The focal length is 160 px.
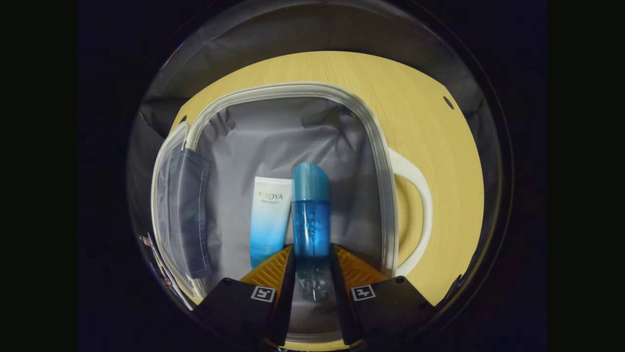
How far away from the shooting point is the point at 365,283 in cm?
7.7

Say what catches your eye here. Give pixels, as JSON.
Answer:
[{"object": "handle", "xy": [427, 215]}, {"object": "blue bottle", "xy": [310, 220]}, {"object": "tube", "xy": [268, 220]}, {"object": "table", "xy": [430, 122]}]

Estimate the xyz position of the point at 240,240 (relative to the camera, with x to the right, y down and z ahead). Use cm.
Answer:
(-7.8, 6.2, 15.9)

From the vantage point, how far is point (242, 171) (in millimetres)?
168

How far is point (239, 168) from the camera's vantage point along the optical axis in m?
0.169

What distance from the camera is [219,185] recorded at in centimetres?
17.0

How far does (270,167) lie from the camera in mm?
163

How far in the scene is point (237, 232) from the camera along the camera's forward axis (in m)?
0.160

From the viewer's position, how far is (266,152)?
0.551 feet

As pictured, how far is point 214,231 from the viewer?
0.529 ft

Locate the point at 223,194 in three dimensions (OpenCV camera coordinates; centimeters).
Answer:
(-10.2, 0.5, 16.8)

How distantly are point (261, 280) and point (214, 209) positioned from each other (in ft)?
0.408
